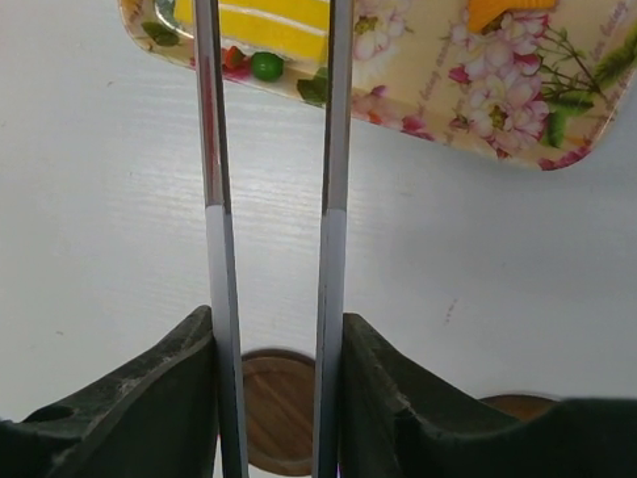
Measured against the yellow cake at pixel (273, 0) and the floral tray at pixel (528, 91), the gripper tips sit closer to the yellow cake.
